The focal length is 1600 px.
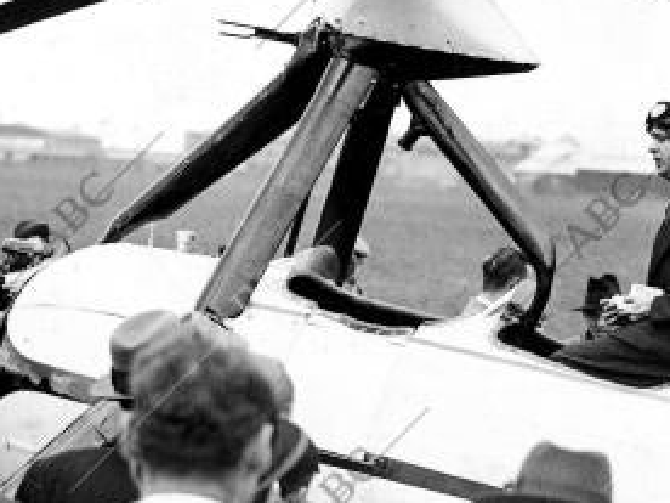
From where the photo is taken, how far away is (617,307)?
6300 mm

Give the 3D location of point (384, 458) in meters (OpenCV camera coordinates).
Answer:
(0.18, 0.75, 5.81)

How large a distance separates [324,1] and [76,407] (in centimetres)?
206

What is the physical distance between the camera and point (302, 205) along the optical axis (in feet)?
21.7

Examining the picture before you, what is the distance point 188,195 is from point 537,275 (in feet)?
5.38

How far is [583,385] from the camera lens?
19.8 ft

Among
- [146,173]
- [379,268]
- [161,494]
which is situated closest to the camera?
[161,494]

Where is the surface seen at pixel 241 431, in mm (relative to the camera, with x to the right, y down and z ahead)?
(-182, 349, 3103)

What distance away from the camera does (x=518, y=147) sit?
2557 inches

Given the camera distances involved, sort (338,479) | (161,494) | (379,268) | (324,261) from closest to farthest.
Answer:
(161,494) → (338,479) → (324,261) → (379,268)

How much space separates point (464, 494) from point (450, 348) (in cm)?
73

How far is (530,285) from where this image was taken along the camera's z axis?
23.4 ft

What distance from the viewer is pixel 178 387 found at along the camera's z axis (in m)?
3.11

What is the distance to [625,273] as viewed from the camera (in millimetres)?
40347

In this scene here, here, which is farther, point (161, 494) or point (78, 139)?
point (78, 139)

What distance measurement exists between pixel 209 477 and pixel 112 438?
265 centimetres

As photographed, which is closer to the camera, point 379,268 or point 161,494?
point 161,494

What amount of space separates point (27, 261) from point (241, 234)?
3209 millimetres

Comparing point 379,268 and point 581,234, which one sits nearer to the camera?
point 581,234

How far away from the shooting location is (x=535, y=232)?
22.5 ft

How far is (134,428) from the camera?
3.15 m

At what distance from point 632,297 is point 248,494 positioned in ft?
11.2

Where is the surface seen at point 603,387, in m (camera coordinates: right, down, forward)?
(1.03, 0.52, 6.05)
